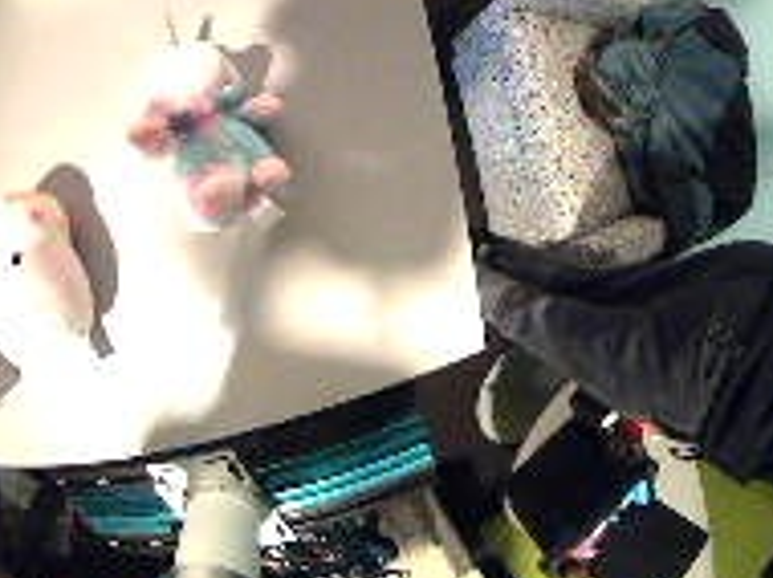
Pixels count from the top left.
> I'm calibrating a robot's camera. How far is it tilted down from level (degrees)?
70
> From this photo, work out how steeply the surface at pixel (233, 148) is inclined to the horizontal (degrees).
34
